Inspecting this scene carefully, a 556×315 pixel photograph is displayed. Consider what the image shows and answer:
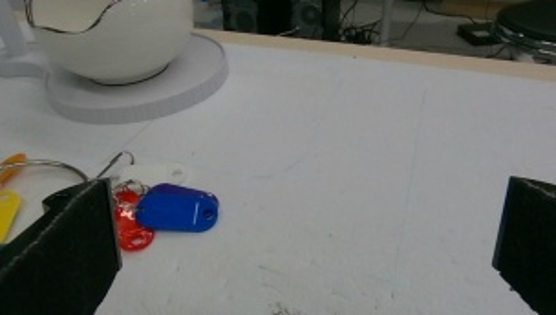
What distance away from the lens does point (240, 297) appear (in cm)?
18.9

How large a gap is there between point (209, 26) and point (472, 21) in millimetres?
1468

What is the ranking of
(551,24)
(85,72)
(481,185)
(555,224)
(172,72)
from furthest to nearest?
(551,24)
(172,72)
(85,72)
(481,185)
(555,224)

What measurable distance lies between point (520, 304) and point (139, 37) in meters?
0.292

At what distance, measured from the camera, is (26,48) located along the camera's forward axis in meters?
0.408

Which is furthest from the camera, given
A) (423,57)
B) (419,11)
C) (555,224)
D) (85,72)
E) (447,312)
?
(419,11)

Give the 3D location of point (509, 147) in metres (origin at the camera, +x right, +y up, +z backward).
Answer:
(0.158, 0.007, -0.278)

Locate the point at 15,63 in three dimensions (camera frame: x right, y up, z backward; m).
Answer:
(-0.263, 0.094, -0.391)

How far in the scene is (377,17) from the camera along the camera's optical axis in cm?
235.4

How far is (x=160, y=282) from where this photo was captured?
19.6 cm

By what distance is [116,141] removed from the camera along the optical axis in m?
0.297

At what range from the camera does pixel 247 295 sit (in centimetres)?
18.9

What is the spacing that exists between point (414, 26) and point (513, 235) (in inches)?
92.67

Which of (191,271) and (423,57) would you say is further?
(423,57)

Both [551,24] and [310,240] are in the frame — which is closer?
[310,240]

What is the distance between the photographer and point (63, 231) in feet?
0.222

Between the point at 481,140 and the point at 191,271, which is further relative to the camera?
the point at 481,140

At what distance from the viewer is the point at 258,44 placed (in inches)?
18.46

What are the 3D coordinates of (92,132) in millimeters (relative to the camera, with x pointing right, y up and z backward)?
(-146, 19, -307)

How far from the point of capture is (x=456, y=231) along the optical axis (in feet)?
0.720

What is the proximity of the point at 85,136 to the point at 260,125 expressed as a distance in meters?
0.137

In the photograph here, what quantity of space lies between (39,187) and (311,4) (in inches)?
62.66

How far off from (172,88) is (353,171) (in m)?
0.167
